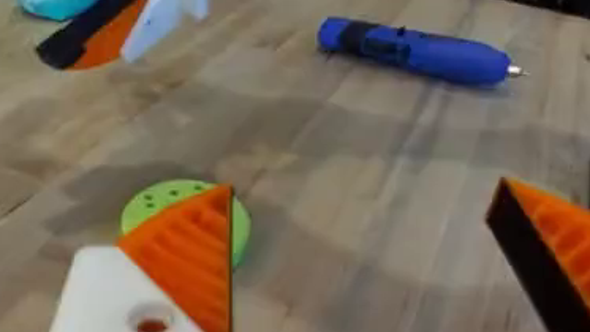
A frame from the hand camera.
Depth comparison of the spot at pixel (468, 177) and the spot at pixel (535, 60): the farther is the spot at pixel (535, 60).
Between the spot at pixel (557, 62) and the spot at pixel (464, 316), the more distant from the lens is the spot at pixel (557, 62).
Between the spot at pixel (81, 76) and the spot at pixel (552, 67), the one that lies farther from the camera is the spot at pixel (552, 67).
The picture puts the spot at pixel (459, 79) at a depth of 64.4 centimeters.
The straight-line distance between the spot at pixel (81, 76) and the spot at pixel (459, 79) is 39.7 centimeters.
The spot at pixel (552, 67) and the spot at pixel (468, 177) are 29.5 centimeters apart.
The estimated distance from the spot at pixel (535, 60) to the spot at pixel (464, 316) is 45.5 centimeters.
